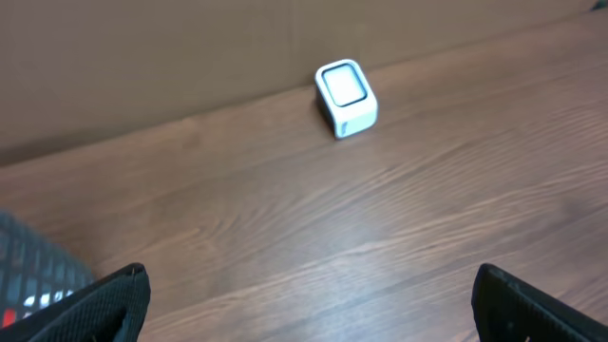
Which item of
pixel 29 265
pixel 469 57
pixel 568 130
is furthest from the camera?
pixel 469 57

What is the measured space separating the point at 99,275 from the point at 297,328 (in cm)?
32.7

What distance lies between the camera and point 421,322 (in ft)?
1.457

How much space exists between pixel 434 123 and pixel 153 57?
553 mm

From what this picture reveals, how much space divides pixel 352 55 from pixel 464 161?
12.64 inches

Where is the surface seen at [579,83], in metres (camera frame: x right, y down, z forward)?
(0.616, -0.200, 0.686)

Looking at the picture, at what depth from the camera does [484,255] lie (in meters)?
0.492

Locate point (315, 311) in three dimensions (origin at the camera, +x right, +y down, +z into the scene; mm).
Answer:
(16, 206, 456)

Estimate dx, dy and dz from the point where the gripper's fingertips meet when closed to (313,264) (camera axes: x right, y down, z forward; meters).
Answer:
(0.015, 0.113, 0.396)

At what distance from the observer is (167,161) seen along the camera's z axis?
1.968ft

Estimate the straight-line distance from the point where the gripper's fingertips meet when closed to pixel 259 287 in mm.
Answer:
412

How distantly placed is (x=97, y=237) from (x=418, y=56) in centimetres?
77.0

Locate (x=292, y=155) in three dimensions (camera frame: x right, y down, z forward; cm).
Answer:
(-2.6, -3.3, 60.0)

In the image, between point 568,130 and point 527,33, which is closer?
point 568,130

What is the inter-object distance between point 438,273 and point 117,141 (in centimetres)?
65.0

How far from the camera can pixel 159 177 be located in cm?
58.1

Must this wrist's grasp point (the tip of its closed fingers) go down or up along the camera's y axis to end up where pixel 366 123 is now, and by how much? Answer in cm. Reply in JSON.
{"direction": "up", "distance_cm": 13.1}

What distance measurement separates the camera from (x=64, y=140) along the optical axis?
2.053 feet

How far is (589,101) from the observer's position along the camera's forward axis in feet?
2.159

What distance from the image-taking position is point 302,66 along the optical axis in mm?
662

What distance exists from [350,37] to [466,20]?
0.951ft

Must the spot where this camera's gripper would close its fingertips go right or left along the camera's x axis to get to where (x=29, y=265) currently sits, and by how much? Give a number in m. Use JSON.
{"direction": "left", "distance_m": 0.290}

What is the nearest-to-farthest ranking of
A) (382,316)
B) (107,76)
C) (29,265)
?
(29,265) → (382,316) → (107,76)

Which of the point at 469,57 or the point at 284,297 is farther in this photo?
the point at 469,57

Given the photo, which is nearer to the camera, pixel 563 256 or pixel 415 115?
pixel 563 256

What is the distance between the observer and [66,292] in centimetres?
36.6

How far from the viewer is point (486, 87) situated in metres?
0.684
